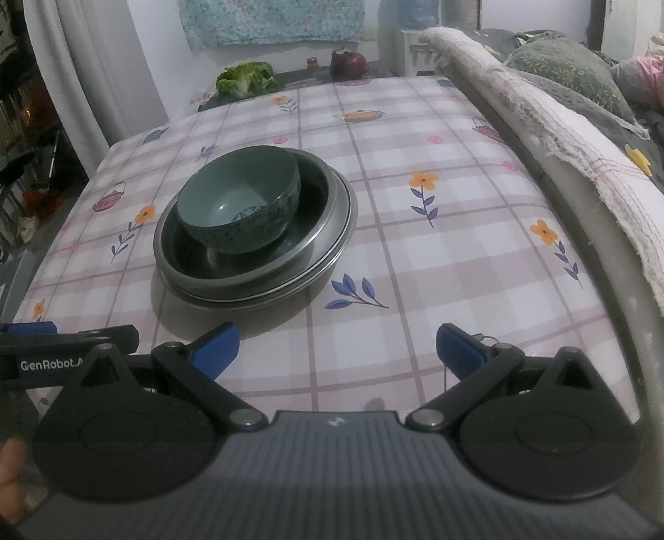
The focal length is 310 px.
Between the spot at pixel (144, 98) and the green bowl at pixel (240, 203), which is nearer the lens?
green bowl at pixel (240, 203)
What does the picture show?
A two-jawed gripper faces a table with a checked floral cloth, stacked bowls, and some vegetables at the far end.
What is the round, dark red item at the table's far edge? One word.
Onion
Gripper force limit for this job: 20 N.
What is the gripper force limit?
The gripper force limit is 20 N.
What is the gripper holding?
Nothing
